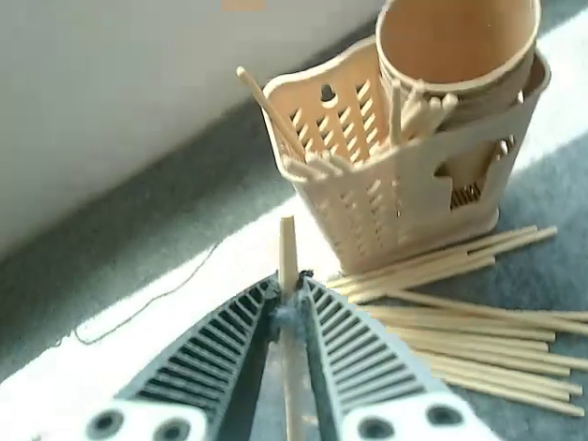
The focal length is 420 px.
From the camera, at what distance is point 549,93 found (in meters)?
0.38

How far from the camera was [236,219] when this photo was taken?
419 millimetres

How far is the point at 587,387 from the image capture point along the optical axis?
28.8cm

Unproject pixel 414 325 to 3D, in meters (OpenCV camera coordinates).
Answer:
(0.094, 0.082, 0.331)

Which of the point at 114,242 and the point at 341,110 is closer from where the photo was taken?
the point at 341,110

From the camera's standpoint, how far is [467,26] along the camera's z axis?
0.753 feet

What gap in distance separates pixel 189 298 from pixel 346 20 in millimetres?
333

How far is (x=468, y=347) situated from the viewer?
0.32 m

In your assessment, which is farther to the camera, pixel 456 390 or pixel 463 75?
pixel 456 390

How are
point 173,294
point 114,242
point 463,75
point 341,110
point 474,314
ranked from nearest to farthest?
point 463,75 → point 341,110 → point 474,314 → point 173,294 → point 114,242

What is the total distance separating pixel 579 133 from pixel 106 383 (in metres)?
0.47

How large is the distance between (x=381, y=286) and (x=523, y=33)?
0.21 metres

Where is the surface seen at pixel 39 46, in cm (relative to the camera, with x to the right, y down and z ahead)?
(-20.1, -13.8, 33.6)

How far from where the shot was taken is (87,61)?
0.36m

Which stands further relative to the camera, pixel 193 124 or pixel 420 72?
pixel 193 124

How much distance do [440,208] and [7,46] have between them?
1.144ft

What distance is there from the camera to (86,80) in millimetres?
377

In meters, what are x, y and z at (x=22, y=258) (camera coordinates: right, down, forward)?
(-0.299, 0.042, 0.468)

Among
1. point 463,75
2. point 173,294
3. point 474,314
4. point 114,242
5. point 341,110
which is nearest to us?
point 463,75

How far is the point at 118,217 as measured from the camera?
0.46m

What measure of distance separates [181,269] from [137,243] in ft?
0.20

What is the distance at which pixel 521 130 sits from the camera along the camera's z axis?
236 mm

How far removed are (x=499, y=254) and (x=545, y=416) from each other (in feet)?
0.39
